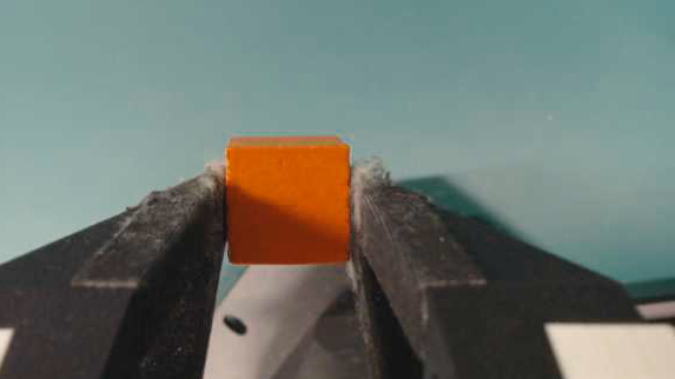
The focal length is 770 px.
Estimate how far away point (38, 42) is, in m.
0.365
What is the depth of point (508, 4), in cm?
34.5
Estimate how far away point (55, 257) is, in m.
0.100
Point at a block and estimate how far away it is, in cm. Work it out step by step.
Pixel: (289, 200)
Endpoints: (288, 138), (288, 264)
Size in the image = 264 - 138 = 126 px
True size ≈ 2.4 cm
Distance from the camera = focal length × true size / size in the image = 770 × 2.4 / 126 = 14.7 cm
